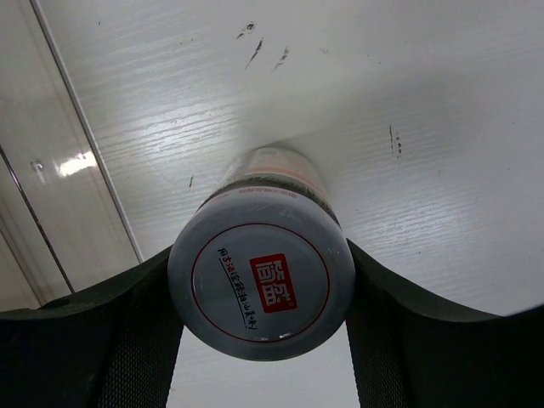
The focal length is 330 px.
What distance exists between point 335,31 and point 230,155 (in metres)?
0.084

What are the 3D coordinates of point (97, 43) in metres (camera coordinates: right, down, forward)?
(-0.095, -0.083, 0.172)

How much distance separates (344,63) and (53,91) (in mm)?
158

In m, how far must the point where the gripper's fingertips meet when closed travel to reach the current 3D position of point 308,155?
0.062

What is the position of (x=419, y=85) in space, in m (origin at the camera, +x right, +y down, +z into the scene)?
(0.073, -0.061, 0.173)

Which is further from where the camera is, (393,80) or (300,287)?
(393,80)

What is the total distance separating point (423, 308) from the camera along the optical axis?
72 mm

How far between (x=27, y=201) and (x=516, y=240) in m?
0.297

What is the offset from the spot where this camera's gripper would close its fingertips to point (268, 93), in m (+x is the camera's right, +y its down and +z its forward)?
(0.000, -0.076, 0.028)

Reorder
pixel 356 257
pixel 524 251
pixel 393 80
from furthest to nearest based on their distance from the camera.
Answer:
pixel 524 251 > pixel 393 80 > pixel 356 257

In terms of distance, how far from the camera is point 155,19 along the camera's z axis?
0.168 metres

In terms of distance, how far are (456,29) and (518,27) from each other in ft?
0.098

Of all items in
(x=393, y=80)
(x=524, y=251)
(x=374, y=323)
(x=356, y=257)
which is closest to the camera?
(x=374, y=323)

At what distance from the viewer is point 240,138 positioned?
0.185 m

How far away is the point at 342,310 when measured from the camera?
110mm

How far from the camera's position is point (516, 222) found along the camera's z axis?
0.194m

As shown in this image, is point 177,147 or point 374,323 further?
point 177,147

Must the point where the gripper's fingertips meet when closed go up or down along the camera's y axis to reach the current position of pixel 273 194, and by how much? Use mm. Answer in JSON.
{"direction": "up", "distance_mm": 21}

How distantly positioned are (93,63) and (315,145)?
0.417 ft

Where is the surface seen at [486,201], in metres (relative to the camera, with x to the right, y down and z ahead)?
(0.120, 0.000, 0.191)

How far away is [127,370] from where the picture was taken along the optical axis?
0.270 ft

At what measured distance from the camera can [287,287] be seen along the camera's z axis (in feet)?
0.353

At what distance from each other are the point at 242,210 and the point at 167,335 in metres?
0.050

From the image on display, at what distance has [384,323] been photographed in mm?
81

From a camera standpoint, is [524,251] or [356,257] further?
[524,251]

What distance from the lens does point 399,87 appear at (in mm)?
174

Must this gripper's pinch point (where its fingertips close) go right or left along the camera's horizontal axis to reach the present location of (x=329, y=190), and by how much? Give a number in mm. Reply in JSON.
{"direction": "right", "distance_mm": 34}
